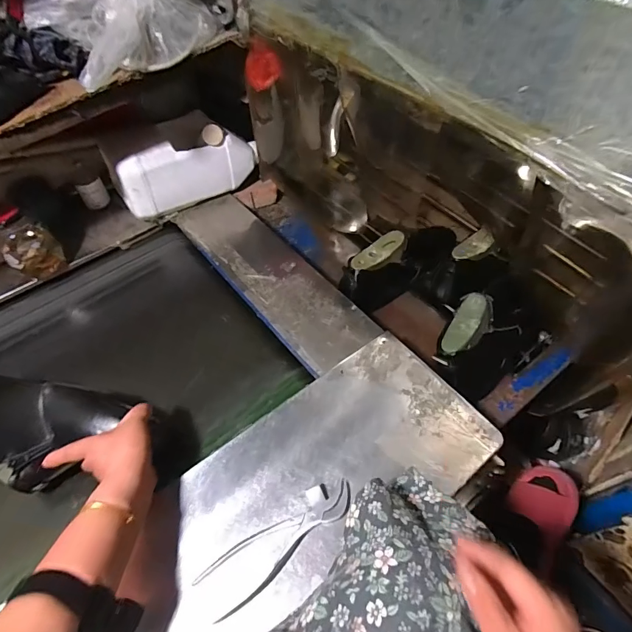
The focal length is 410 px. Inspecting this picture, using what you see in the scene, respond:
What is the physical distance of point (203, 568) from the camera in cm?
44.9

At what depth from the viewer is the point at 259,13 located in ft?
2.092

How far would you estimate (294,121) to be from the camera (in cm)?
71.6

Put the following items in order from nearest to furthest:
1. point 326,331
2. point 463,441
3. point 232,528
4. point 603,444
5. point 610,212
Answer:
point 610,212
point 232,528
point 463,441
point 326,331
point 603,444

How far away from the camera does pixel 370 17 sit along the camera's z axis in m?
0.486

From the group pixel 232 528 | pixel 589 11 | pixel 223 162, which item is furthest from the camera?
pixel 223 162

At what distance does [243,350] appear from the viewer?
25.28 inches

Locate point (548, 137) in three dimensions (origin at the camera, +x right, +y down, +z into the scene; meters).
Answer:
(0.229, -0.176, 0.404)

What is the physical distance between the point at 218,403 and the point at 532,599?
0.431 m

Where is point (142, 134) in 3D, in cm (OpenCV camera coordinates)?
(-37.3, -38.8, 88.0)

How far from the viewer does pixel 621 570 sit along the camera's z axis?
2.556 feet

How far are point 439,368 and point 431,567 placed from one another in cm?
28.9

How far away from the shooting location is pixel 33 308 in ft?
2.372

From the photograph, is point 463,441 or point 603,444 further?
point 603,444

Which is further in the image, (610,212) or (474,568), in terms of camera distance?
(610,212)

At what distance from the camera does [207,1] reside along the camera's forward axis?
715mm

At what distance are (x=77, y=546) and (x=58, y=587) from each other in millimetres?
32

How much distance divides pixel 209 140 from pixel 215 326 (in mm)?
370

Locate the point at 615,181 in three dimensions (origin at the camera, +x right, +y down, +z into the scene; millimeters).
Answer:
(278, -125, 381)

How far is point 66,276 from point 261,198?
42.0 centimetres

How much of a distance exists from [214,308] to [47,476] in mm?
326

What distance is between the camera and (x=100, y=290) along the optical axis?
74.8 cm

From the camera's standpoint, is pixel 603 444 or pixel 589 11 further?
pixel 603 444
